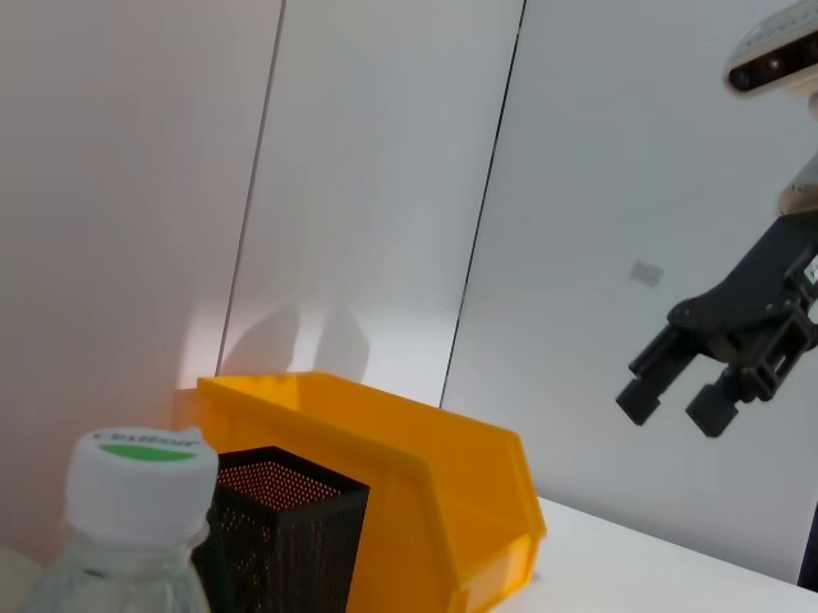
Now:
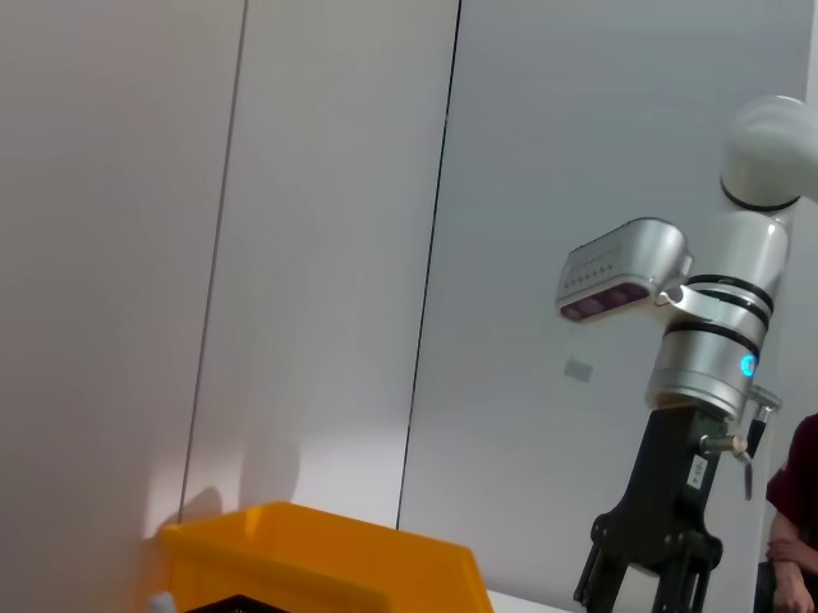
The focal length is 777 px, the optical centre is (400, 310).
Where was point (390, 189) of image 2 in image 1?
[460, 61]
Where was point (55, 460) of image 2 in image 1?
[88, 289]
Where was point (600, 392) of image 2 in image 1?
[666, 298]
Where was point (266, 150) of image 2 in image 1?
out of view
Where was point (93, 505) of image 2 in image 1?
[127, 343]
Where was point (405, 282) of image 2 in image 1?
[467, 168]
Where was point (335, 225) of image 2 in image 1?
[398, 89]
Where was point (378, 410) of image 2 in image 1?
[428, 299]
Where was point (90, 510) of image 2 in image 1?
[123, 348]
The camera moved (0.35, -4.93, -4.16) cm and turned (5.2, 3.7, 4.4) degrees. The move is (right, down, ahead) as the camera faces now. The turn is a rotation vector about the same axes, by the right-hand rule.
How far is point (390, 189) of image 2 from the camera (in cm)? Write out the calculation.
Same point in image 1: (460, 61)
Lens distortion: small
Without the rotation = (460, 61) rotated by (-5.2, -3.7, -4.4) degrees = (393, 135)
Parallax in y = 135 - 189 = -54 px
Pixels from centre = 135 - 310 = -175 px
Depth = (focal length * move down - pixels from centre * move ahead) / parallax = (777 * (-4.93) - (-175) * (-4.16)) / (-54) = (-3830.61 - 728) / (-54) = -4558.61 / (-54) = 84.4 cm
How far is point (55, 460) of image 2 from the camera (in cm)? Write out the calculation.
Same point in image 1: (88, 289)
Lens distortion: small
Without the rotation = (88, 289) rotated by (-5.2, -3.7, -4.4) degrees = (29, 387)
Parallax in y = 387 - 460 = -73 px
Pixels from centre = 387 - 310 = 77 px
Depth = (focal length * move down - pixels from centre * move ahead) / parallax = (777 * (-4.93) - 77 * (-4.16)) / (-73) = (-3830.61 - (-320.32)) / (-73) = -3510.29 / (-73) = 48.1 cm
